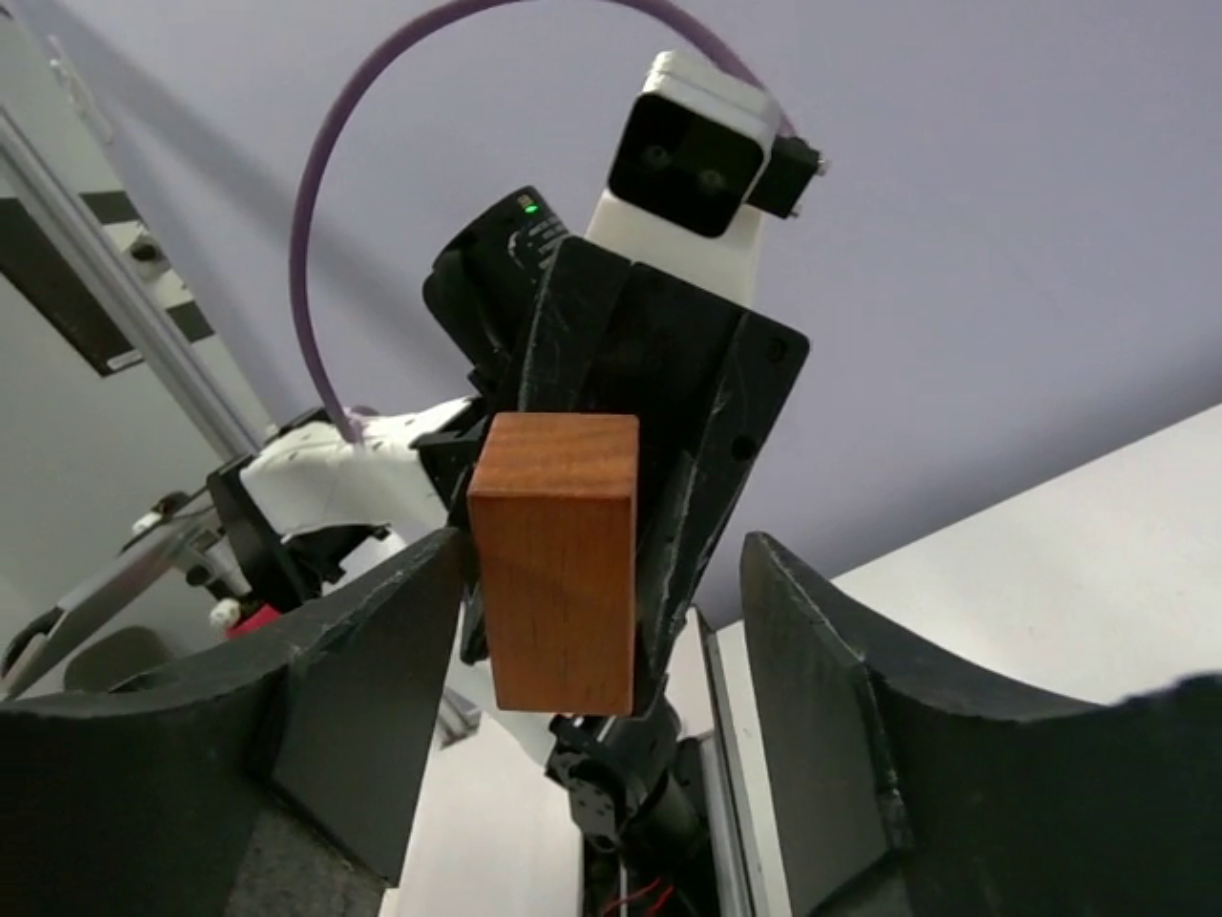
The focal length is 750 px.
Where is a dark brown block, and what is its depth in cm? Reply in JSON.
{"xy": [554, 486], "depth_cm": 13.5}
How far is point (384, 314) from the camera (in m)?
0.74
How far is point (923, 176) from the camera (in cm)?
66.4
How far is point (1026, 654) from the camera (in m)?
0.55
